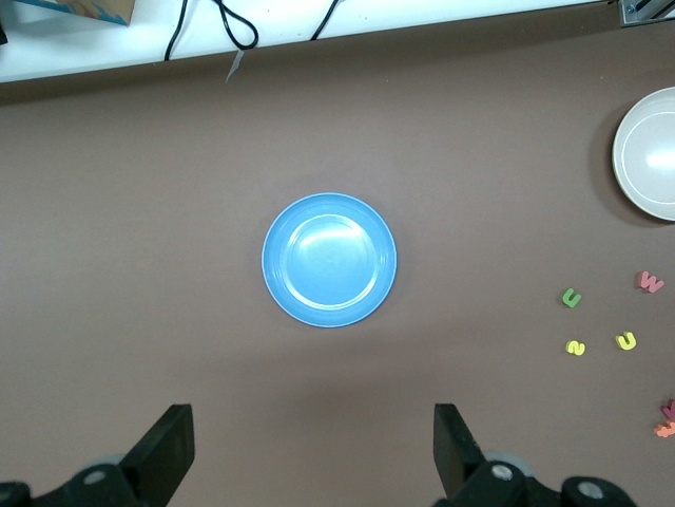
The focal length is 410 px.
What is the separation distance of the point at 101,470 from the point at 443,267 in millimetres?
561

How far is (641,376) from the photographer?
0.620 meters

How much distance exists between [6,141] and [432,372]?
0.743m

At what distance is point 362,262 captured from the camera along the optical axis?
0.612 m

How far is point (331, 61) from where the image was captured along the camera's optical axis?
620 mm

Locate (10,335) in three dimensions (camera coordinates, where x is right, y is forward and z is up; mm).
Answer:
(-509, 624, -118)

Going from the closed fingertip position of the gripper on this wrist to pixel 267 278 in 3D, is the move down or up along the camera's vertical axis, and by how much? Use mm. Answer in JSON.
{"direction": "up", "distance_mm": 33}

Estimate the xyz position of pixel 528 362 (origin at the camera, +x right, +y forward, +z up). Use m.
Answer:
(0.287, 0.620, -0.159)

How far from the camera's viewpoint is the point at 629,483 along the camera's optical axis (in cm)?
62.0

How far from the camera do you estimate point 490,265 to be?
62.0 cm

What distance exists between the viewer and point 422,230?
0.620m

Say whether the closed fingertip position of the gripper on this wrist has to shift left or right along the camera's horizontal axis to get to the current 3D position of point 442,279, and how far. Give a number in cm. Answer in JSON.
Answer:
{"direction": "right", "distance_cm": 16.5}

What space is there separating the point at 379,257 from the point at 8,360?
590mm

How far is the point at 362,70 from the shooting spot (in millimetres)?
620

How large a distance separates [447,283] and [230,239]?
337 mm

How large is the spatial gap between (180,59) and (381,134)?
32.8 cm

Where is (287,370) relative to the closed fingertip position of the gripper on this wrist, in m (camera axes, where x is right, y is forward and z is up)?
(-0.071, 0.458, -0.108)

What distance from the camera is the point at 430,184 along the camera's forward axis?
620 millimetres

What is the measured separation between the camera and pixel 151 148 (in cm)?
62.2

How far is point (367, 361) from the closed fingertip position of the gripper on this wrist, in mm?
470

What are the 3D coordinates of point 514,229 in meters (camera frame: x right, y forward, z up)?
(0.264, 0.620, 0.044)

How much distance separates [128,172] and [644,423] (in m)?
0.879
